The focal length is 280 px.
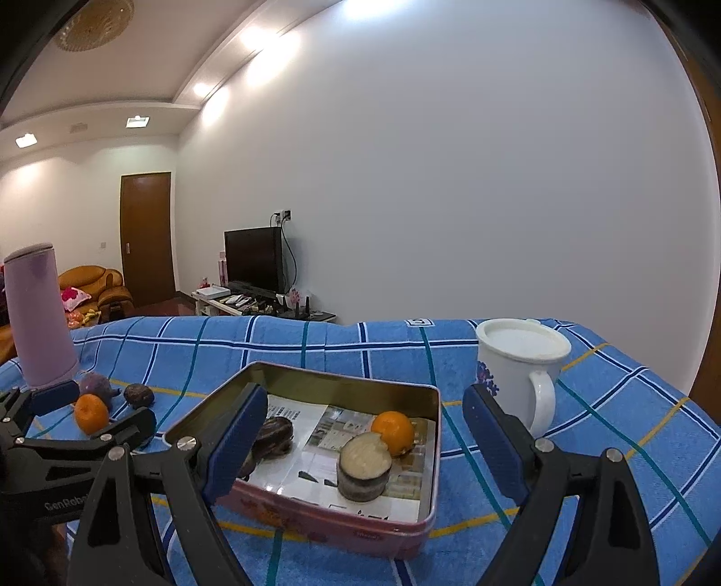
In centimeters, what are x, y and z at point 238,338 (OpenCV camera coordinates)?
(-16.8, 3.8, 34.4)

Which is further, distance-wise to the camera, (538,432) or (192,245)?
(192,245)

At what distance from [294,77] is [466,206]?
1660 mm

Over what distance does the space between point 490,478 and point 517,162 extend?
1160mm

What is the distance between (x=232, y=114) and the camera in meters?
2.041

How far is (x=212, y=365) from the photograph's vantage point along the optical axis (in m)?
0.318

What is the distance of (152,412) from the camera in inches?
4.97

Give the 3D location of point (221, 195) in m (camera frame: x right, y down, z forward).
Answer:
(-1.433, -1.158, 2.350)

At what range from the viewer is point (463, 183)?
1066mm

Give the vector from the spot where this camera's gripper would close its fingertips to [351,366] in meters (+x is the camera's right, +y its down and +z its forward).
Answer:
(-0.016, 0.030, 0.194)

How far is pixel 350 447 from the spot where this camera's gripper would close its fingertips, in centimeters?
7.7

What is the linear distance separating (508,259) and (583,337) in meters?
0.814

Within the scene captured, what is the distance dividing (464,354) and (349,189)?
4.400 ft

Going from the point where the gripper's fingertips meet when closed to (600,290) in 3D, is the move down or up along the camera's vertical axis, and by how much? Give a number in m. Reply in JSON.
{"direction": "up", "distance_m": 0.114}

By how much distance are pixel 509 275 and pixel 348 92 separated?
1364 millimetres

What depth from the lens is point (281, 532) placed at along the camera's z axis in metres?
0.138

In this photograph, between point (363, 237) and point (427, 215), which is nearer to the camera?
point (427, 215)

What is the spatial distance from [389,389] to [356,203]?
1345 mm

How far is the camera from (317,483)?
18.5cm

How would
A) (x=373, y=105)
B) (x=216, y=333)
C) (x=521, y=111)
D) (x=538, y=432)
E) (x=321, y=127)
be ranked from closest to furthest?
(x=538, y=432) < (x=216, y=333) < (x=521, y=111) < (x=373, y=105) < (x=321, y=127)

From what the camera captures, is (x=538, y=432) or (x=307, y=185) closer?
(x=538, y=432)

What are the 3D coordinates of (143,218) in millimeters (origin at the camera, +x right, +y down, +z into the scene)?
(-3397, -1423, 3097)

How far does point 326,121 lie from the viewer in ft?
4.648

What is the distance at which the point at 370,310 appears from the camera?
152.2cm

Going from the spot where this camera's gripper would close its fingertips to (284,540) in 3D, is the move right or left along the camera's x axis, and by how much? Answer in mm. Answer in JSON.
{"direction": "left", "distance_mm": 54}

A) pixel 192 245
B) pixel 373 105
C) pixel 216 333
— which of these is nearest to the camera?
pixel 216 333

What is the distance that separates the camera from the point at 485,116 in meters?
0.904
